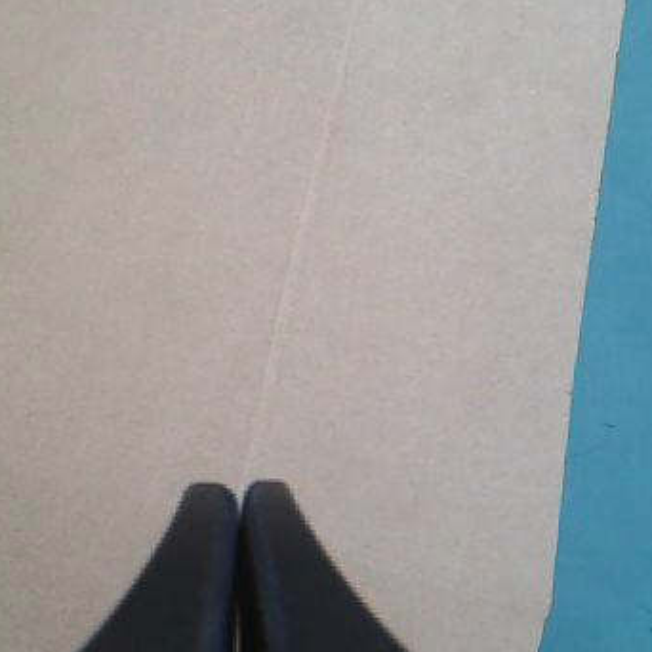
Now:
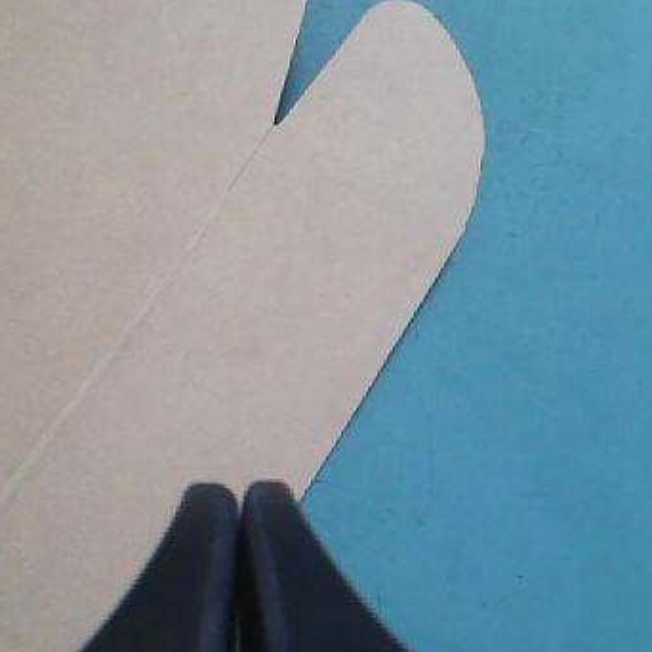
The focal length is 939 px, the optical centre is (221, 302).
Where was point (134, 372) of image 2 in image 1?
[150, 194]
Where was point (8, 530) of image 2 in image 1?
[6, 380]
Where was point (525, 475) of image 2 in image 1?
[621, 311]
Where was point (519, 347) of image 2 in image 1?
[619, 157]
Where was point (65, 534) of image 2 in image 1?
[73, 384]
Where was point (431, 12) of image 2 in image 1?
out of view
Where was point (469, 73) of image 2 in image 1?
out of view
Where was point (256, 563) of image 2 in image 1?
on the gripper
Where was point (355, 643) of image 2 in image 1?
on the gripper
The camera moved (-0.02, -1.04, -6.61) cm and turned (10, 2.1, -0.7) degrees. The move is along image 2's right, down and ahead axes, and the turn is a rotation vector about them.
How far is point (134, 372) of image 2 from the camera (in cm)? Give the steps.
Same point in image 1: (150, 194)
Lens distortion: small
Corrected for the turn = (150, 194) rotated by (-10, -2.1, 0.7) degrees = (116, 357)
Parallax in x = 116 − 134 = -18 px
Pixels from centre = 116 − 221 = -105 px
Depth = (focal length × move right − pixels from centre × move ahead) / parallax = (939 × (-0.02) − (-105) × (-6.61)) / (-18) = (-18.78 − 694.05) / (-18) = -712.83 / (-18) = 39.6 cm
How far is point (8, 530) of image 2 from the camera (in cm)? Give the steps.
Same point in image 1: (6, 380)
Lens distortion: small
Corrected for the turn = (6, 380) rotated by (-10, -2.1, 0.7) degrees = (-40, 548)
Parallax in x = -40 − 8 = -48 px
Pixels from centre = -40 − 221 = -261 px
Depth = (focal length × move right − pixels from centre × move ahead) / parallax = (939 × (-0.02) − (-261) × (-6.61)) / (-48) = (-18.78 − 1725.21) / (-48) = -1743.99 / (-48) = 36.3 cm
